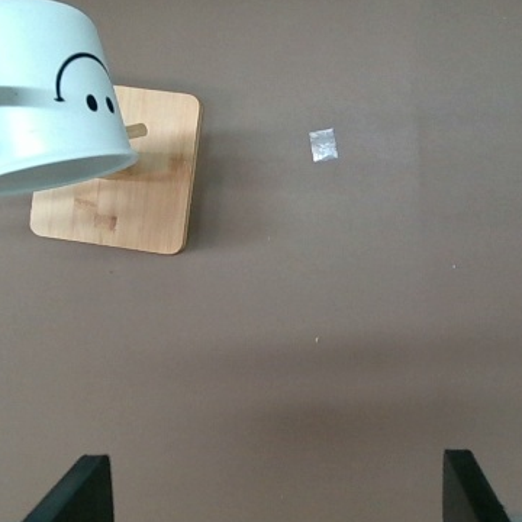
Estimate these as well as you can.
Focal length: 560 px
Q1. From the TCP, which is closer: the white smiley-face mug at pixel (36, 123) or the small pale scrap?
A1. The white smiley-face mug

